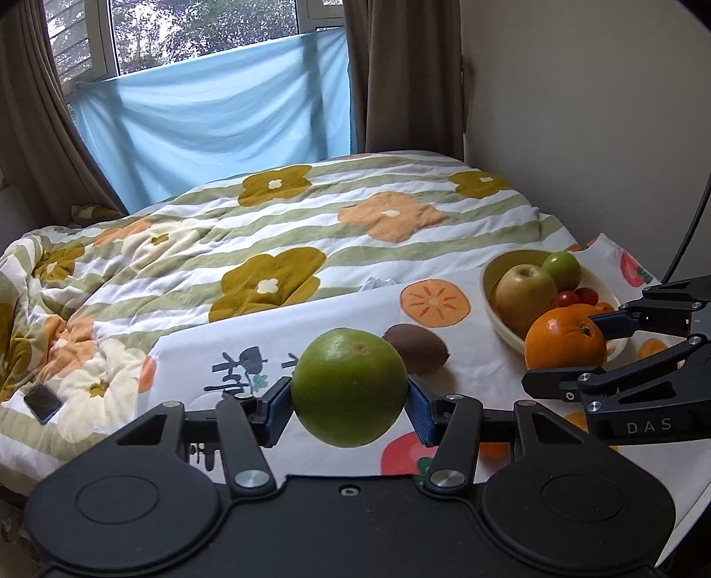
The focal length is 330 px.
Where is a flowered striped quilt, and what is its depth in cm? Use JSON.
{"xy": [275, 231], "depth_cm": 88.3}
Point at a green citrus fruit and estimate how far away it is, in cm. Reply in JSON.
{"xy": [349, 394], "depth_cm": 11.8}
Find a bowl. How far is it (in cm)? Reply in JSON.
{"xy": [501, 328], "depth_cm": 30.2}
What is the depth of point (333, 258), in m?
0.760
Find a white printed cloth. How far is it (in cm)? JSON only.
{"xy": [461, 355], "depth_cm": 32.5}
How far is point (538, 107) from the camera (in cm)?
87.4
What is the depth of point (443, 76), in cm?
119.2
